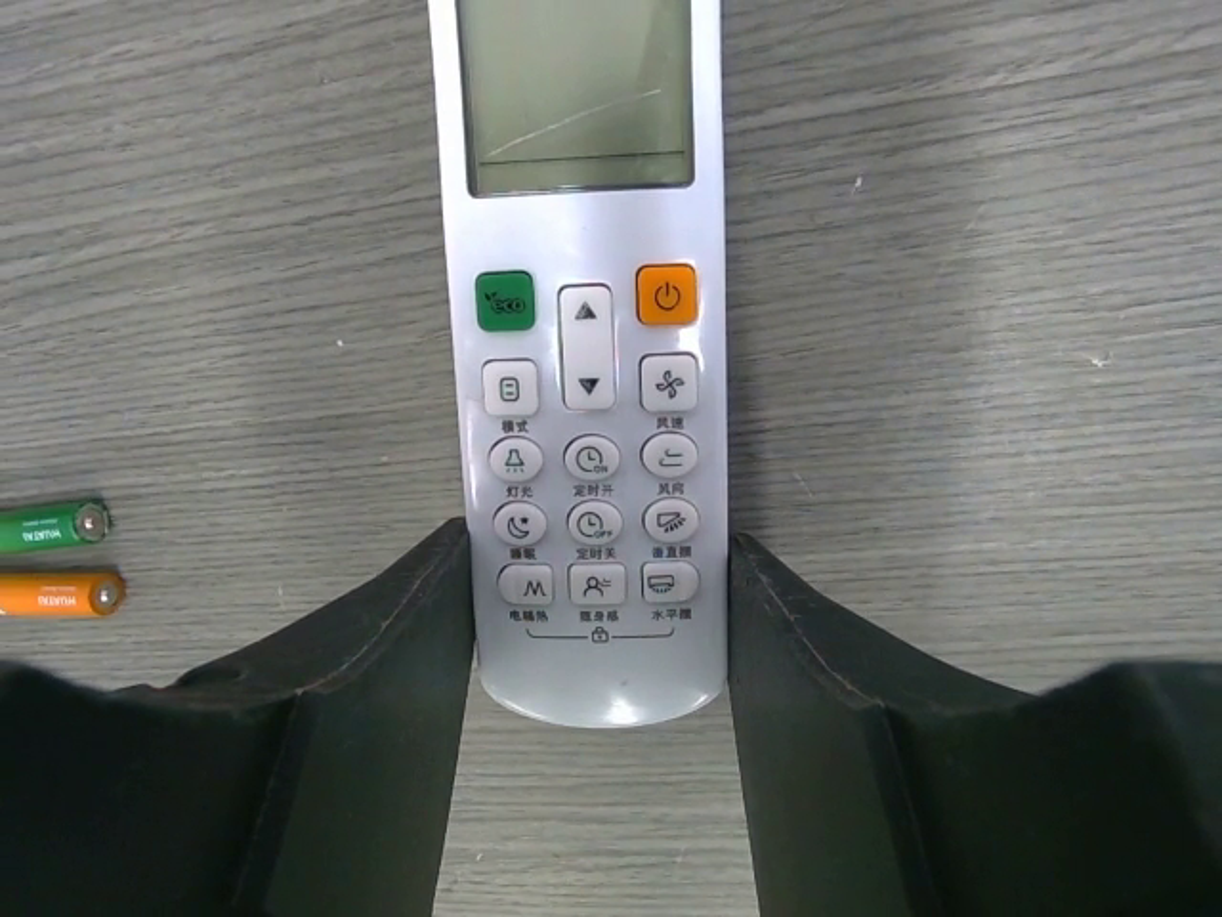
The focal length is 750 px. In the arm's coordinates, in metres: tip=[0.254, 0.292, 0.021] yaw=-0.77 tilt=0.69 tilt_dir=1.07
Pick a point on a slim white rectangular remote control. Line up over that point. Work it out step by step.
Slim white rectangular remote control: pixel (579, 106)
Spot straight below the gripper: (599, 548)
Gap right in the picture ≈ 0.001 m
Gap up in the picture ≈ 0.078 m
Picture right, in the arm's axes = (cos(yaw), sin(yaw)) = (cos(-0.77), sin(-0.77)) = (0.718, -0.696)
Picture up, in the arm's axes = (-sin(yaw), cos(yaw)) = (0.696, 0.718)
Move = gap right * picture right + gap up * picture up = 0.001 * (0.718, -0.696) + 0.078 * (0.696, 0.718) = (0.055, 0.055) m
Goal = tip + move = (0.254, 0.292) + (0.055, 0.055) = (0.309, 0.347) m
Length of the move = sqrt(0.055^2 + 0.055^2) = 0.078 m
Lined up to begin with (within 0.02 m)? 0.078 >= 0.02, so no
